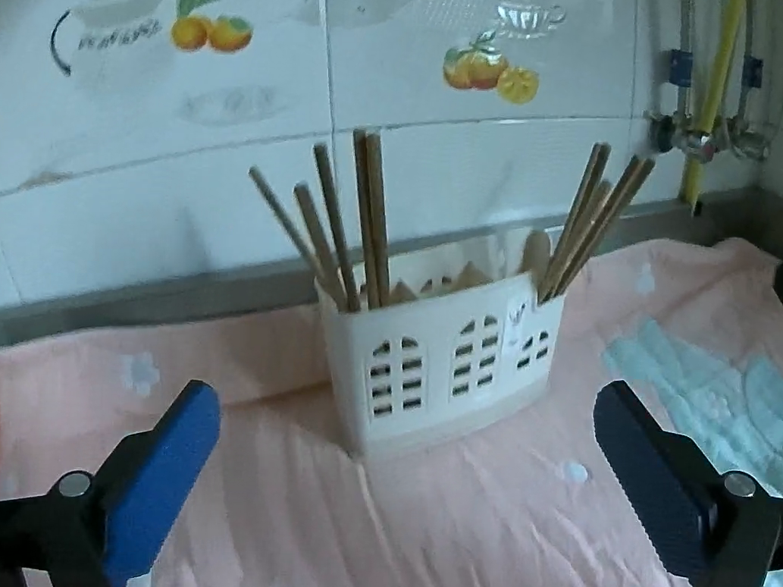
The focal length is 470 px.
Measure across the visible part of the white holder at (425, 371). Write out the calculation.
Real size ≈ 15.3 cm
Opposite edges: (426, 249), (468, 432)
Apparent size = sqrt((468 - 426)^2 + (432 - 249)^2) = 188 px
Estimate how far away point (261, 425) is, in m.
0.372
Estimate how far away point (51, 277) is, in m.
0.342
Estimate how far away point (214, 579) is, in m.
0.236
